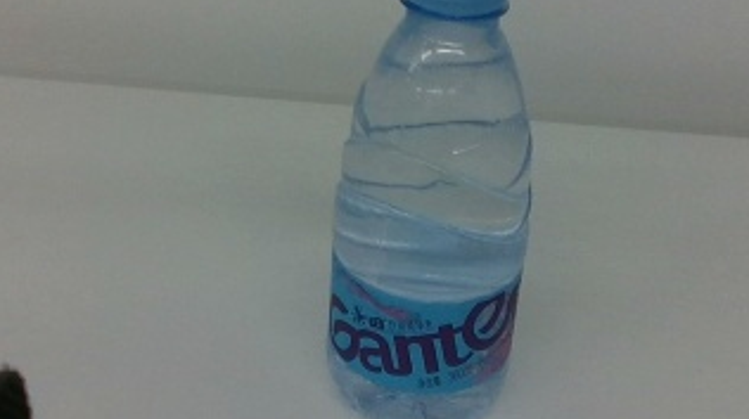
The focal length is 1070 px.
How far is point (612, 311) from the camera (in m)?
0.458
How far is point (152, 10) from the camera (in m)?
0.624
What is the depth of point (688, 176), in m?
0.574
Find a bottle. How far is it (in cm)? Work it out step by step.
Location: (432, 192)
Edge pixels: (343, 177), (529, 194)
Size in pixels = √((529 − 343)² + (194 − 177)²) = 187 px
Real size ≈ 6.0 cm
Distance = focal length × real size ÷ size in pixels = 1070 × 6.0 ÷ 187 = 34.3 cm
